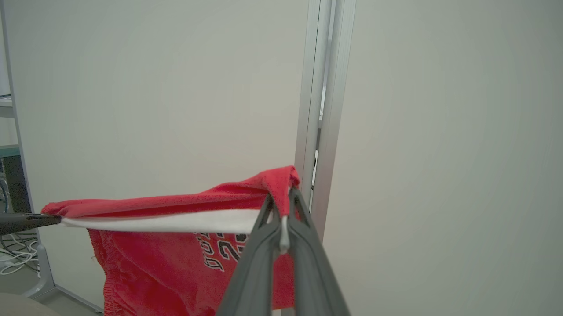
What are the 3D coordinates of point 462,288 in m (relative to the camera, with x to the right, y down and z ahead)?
(0.307, 0.219, 0.357)

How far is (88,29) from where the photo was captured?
47.7 cm

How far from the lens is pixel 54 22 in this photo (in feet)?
1.65

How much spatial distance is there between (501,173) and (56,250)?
44.54 inches

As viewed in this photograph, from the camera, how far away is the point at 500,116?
11.90 inches

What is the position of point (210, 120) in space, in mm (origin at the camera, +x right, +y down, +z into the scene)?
(-142, -77, 438)

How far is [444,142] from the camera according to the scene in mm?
332

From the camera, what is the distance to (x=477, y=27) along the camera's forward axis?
11.45 inches

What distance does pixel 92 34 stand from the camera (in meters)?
0.48

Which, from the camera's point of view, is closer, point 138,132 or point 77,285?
point 138,132

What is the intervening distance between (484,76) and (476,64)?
0.79 inches

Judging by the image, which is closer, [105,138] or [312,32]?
[312,32]

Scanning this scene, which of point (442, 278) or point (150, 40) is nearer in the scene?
point (442, 278)

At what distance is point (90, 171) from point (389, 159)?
701 millimetres

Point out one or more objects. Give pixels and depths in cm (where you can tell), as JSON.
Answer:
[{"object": "upright metal post", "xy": [336, 88], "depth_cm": 36.7}, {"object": "pale wall", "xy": [132, 88], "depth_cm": 47.4}, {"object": "red garment", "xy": [176, 268]}]

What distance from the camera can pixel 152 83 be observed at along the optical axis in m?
0.46

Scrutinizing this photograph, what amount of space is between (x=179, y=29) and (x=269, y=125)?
260mm

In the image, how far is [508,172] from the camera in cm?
31.1
